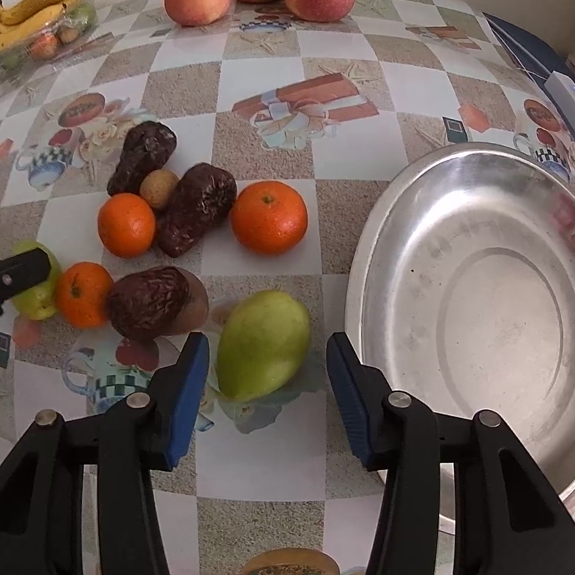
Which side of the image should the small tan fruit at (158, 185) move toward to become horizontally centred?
right
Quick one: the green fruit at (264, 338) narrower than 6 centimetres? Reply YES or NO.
YES
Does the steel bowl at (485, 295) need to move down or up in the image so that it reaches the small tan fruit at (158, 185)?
up
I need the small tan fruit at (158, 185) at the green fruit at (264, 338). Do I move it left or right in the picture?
right
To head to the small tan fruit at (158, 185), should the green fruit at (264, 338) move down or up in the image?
up
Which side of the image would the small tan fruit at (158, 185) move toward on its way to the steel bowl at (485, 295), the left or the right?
right
